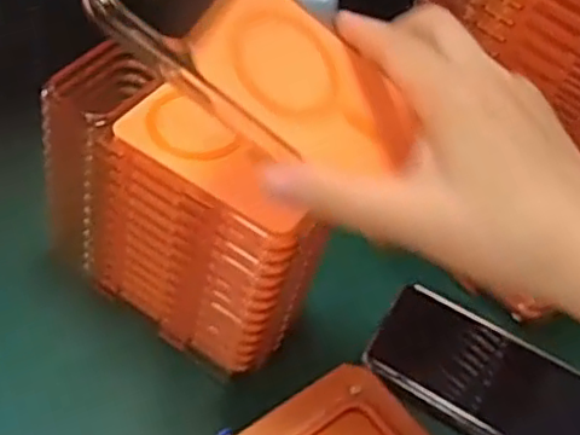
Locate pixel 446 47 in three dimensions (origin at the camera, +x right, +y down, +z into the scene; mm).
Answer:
(65, -71, 318)

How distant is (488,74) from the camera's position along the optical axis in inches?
11.95

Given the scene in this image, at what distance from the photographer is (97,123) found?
1.316 ft

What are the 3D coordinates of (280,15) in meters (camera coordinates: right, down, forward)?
(-0.004, -0.089, 0.328)

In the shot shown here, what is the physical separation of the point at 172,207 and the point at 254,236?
5.0 centimetres

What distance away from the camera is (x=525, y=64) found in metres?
0.429

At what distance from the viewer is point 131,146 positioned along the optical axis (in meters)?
0.389

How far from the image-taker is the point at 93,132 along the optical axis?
1.315ft

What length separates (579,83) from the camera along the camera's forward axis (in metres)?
0.413

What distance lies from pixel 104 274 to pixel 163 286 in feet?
0.165

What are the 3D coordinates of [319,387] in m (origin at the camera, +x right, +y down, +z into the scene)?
(0.014, 0.084, 0.413)

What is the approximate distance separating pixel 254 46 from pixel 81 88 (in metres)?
0.131

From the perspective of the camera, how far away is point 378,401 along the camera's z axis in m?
0.410

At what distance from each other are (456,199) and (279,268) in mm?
133

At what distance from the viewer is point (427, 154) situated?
0.298m

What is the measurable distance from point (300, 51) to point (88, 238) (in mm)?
208

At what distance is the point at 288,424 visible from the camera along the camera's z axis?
0.396 m

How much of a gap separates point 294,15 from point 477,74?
0.274ft
